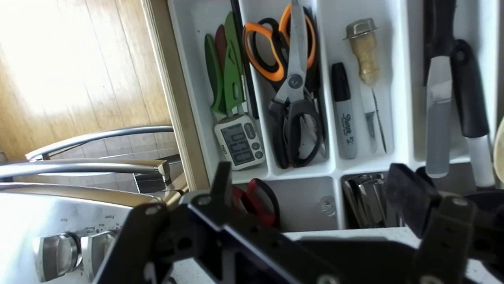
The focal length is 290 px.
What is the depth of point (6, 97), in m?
1.483
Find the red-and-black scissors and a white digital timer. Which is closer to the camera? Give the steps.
Red-and-black scissors: pixel (291, 75), depth ≈ 36.9 cm
White digital timer: pixel (242, 149), depth ≈ 45.4 cm
Comparison: 36.9 < 45.4
Closer: red-and-black scissors
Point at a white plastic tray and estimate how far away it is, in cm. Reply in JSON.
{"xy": [198, 15], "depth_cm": 44.0}
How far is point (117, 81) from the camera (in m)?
1.340
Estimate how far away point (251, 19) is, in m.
0.405
